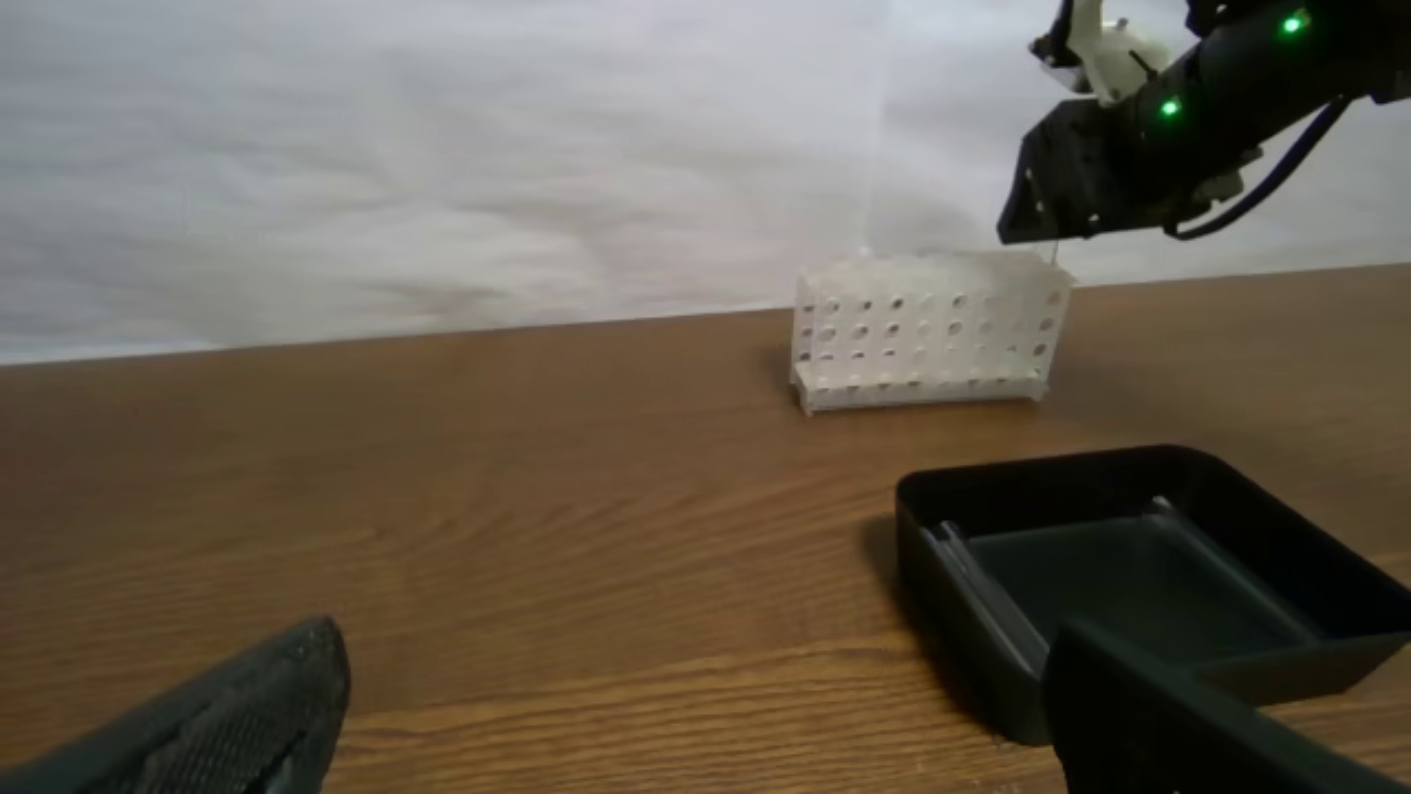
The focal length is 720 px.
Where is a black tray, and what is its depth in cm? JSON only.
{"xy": [1129, 539], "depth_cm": 37.9}
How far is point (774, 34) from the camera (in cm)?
54.8
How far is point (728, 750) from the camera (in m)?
0.276
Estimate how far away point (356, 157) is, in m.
0.542
